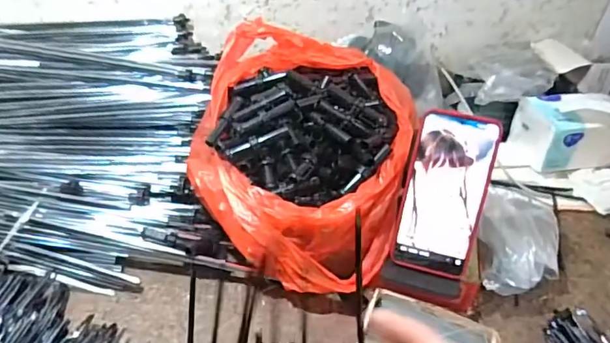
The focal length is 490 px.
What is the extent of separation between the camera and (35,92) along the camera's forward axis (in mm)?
661

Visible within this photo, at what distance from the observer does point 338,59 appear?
59.5 centimetres

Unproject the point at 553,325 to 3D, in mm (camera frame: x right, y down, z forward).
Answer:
(265, 163, 524)

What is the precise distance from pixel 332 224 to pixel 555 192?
409 millimetres

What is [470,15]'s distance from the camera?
0.81 m

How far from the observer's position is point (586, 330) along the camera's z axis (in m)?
0.51

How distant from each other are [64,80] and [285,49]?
1.053 feet

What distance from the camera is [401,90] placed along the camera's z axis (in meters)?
0.60

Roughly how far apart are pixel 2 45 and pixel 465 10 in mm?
703

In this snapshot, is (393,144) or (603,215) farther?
(603,215)

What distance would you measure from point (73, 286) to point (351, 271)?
29.9 cm

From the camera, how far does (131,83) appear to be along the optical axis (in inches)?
27.86

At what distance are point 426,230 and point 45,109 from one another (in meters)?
0.51

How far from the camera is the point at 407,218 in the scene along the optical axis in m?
0.51

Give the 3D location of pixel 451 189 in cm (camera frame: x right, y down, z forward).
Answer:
(14.7, 1.8, 49.3)

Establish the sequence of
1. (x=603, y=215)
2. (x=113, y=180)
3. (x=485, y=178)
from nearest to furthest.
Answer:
(x=485, y=178) → (x=113, y=180) → (x=603, y=215)

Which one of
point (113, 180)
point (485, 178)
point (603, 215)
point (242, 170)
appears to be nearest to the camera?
point (485, 178)

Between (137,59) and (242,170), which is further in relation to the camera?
(137,59)

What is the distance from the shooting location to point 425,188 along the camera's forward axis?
500mm

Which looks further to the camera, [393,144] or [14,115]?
[14,115]

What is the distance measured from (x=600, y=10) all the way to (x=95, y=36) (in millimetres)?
815

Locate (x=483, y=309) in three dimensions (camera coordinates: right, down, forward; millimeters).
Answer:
(201, 155, 554)

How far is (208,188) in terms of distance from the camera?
52.9cm
